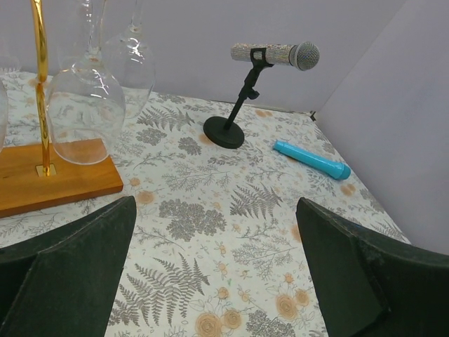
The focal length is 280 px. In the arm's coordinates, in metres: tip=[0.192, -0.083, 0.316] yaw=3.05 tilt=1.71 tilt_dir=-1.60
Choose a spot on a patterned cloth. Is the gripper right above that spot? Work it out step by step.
Patterned cloth: pixel (215, 267)
Going straight down, the gripper lands: below the picture
Offset right in the picture ~ 0.119 m
Offset up in the picture ~ 0.138 m
Picture right, in the arm's axes = (cos(yaw), sin(yaw)) = (cos(3.05), sin(3.05)) = (-0.996, 0.091)
Picture up, in the arm's axes = (-sin(yaw), cos(yaw)) = (-0.091, -0.996)
Move = offset right * picture right + offset up * picture up = 0.119 * (-0.996, 0.091) + 0.138 * (-0.091, -0.996) = (-0.131, -0.127) m
Target = tip + move = (0.192, -0.083) + (-0.131, -0.127) = (0.061, -0.210) m
Distance to move = sqrt((-0.131)**2 + (-0.127)**2) = 0.182 m
Lined up (within 0.02 m)? 0.182 >= 0.02, so no
